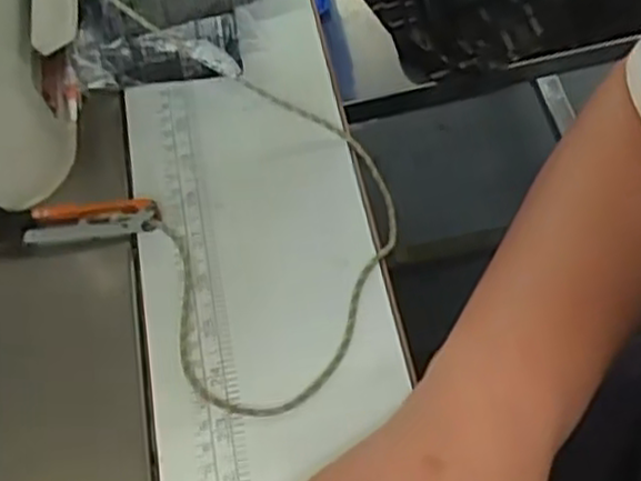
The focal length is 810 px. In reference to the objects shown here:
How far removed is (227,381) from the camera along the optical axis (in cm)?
37.7

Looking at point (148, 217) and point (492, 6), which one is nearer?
point (148, 217)

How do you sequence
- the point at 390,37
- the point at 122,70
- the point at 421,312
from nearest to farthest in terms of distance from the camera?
the point at 122,70, the point at 390,37, the point at 421,312

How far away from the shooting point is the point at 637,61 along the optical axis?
39.5 centimetres

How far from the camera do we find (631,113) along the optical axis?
0.390m

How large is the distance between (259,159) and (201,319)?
0.099 m

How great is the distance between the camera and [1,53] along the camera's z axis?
1.315 ft

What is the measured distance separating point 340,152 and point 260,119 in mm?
49

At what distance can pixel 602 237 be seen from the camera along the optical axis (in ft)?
1.183

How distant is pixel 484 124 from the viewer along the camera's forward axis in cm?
124.9

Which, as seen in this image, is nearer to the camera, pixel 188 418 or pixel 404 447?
pixel 404 447

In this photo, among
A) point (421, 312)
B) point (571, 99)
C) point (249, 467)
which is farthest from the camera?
point (571, 99)

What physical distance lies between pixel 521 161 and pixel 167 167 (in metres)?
0.969

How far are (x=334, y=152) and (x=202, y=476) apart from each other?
0.581ft

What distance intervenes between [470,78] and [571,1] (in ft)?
0.365

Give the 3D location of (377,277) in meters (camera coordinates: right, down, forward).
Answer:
(0.027, 0.018, 0.392)

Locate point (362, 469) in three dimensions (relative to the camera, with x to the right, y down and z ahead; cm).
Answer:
(1.6, 8.6, 30.5)

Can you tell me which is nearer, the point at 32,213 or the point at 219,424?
the point at 219,424

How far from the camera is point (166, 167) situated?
442mm

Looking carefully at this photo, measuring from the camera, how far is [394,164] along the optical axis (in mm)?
1206

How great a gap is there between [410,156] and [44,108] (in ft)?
2.714

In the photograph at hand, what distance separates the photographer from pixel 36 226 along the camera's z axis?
16.85 inches

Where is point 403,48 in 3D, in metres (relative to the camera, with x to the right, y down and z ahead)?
(0.080, -0.183, 0.776)
